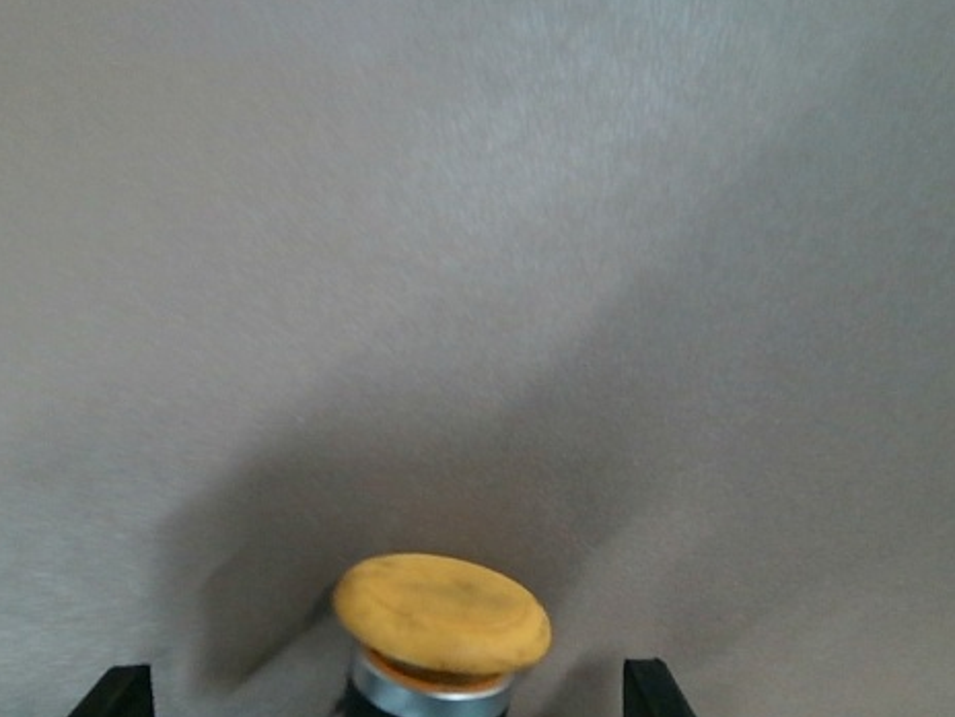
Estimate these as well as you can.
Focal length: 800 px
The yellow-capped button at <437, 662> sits 0.040 metres from the gripper's fingertips.
